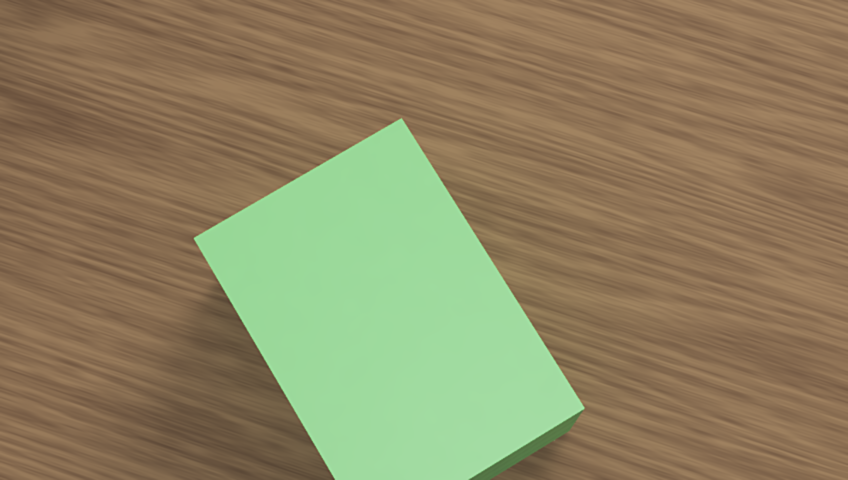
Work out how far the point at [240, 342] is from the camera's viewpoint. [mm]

369

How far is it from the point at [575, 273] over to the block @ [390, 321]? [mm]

61

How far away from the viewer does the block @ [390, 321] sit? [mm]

331

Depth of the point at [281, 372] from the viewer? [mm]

328

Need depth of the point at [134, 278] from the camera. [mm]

373

